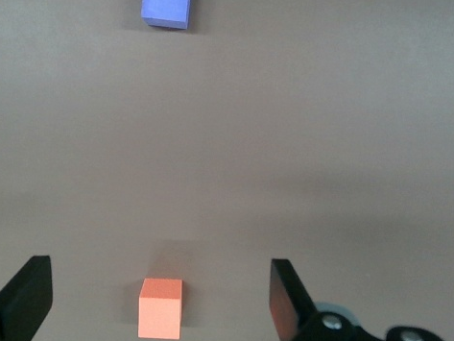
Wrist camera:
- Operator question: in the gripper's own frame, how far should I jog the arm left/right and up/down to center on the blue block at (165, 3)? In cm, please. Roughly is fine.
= left: 2, up: 19
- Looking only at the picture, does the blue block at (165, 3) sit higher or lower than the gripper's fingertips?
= higher
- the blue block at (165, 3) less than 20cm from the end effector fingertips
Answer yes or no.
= no
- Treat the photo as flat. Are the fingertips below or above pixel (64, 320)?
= above
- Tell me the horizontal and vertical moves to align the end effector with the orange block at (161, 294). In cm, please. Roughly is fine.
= left: 3, down: 23
